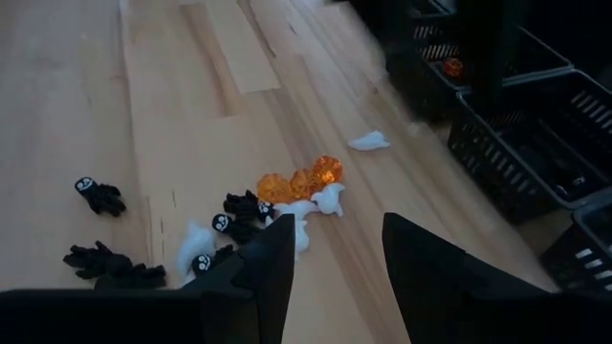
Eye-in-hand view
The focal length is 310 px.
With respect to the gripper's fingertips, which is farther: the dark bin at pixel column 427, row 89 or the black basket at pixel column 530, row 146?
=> black basket
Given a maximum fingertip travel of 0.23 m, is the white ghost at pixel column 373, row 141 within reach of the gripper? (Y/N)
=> Y
